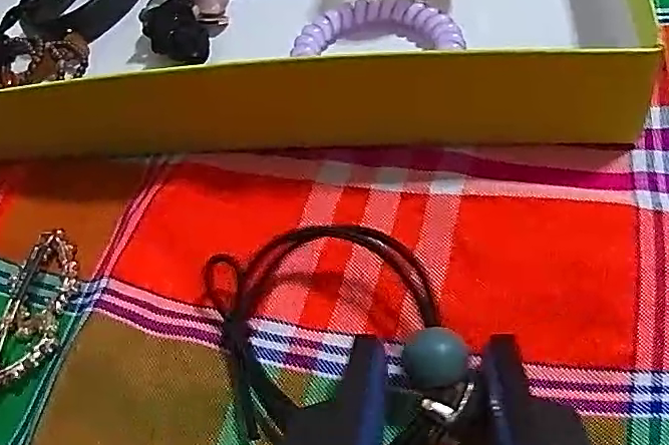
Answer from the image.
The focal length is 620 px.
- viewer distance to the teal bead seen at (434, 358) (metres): 0.116
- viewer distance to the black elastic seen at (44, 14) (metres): 0.221
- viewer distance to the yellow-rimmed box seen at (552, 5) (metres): 0.206
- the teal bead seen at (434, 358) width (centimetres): 1.3
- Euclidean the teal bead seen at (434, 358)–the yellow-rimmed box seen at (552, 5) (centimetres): 14.0
